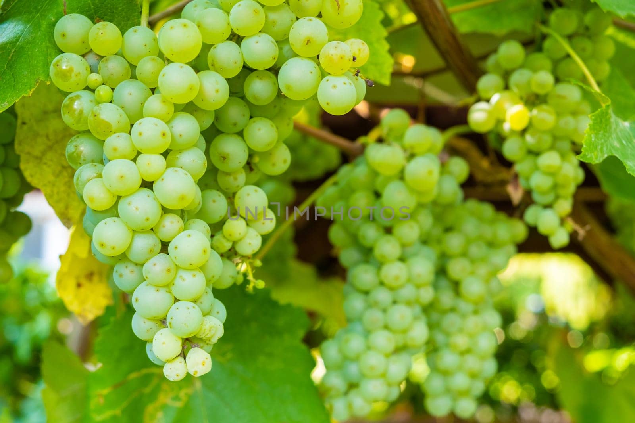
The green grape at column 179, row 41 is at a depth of 30 cm.
